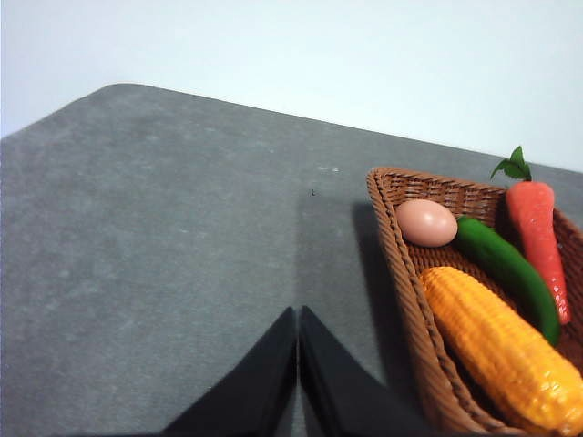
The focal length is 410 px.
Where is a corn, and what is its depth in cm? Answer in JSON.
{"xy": [506, 345], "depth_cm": 24.1}
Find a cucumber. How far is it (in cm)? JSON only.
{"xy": [506, 268], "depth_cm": 35.8}
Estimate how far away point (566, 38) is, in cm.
65.9
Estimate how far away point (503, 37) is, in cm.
66.1
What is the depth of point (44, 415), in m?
0.21
